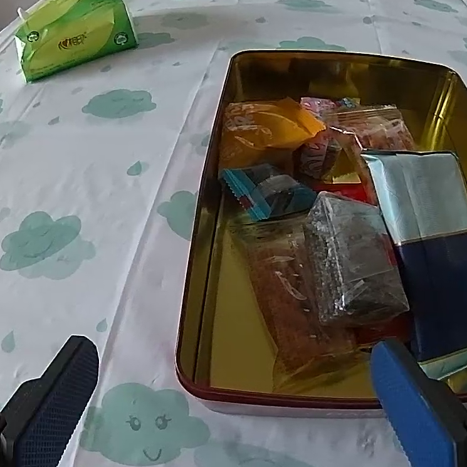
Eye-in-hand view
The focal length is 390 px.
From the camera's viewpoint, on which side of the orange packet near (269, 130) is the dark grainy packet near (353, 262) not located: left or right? left
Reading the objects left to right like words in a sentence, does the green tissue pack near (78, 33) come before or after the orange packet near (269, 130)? before
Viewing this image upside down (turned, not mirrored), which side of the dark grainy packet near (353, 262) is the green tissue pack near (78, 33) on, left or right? right
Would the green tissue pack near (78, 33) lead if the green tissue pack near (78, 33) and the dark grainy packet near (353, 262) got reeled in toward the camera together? no
